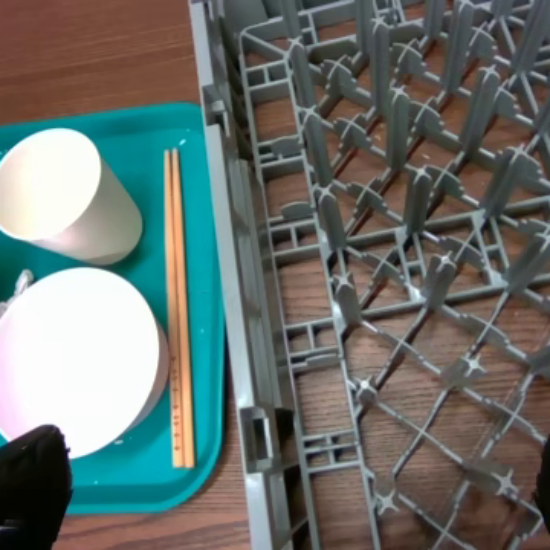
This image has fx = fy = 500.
**In the left-right direction, how far is the white cup at (60, 203) from the fingers? Use a full sentence.**
Taken left-right from the claw, the white cup at (60, 203) is located 156 mm to the left.

**Must the end effector translate rightward to align with the white bowl at (78, 349)?**
No

**Going 500 mm along the direction the fingers point: short of the white cup at (60, 203) still?**
No

**How far does the hand need to go straight ahead to be even with the white bowl at (78, 349)? Use a full sentence.**
For the fingertips to be even with the white bowl at (78, 349), the arm must advance 220 mm.

